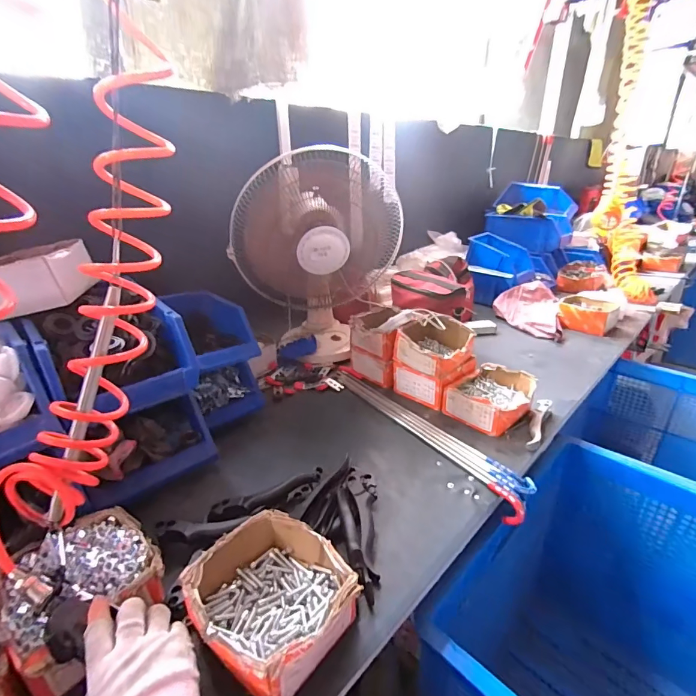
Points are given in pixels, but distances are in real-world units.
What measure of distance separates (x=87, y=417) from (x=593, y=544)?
3.440ft

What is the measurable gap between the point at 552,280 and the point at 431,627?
151.0cm

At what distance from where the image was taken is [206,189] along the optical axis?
1.094 meters

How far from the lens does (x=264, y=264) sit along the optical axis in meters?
1.061

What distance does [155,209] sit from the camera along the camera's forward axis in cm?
45.1

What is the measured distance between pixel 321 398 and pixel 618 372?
0.991 meters

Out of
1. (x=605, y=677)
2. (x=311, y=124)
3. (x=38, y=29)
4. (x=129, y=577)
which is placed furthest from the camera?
(x=311, y=124)

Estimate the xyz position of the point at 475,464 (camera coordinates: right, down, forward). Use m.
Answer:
(0.224, 0.204, 0.705)

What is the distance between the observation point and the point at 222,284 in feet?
4.296

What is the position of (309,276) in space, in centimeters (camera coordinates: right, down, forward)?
(-11.0, -20.3, 114.5)

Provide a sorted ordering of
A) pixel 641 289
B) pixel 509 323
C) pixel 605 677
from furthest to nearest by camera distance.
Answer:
1. pixel 641 289
2. pixel 509 323
3. pixel 605 677

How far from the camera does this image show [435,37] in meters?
1.902

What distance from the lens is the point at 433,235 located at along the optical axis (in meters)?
1.767

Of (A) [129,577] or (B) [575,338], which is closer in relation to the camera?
(A) [129,577]

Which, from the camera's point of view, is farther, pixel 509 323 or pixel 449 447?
pixel 509 323

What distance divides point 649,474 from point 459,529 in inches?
17.97

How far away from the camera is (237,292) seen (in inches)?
53.40

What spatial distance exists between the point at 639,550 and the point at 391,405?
0.609 meters

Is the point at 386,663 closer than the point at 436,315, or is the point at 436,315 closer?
the point at 386,663

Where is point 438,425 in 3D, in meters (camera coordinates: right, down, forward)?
(0.188, 0.159, 0.828)

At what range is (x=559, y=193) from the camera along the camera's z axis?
6.611ft

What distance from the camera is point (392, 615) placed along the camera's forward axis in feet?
1.577

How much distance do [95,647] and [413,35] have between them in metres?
2.325
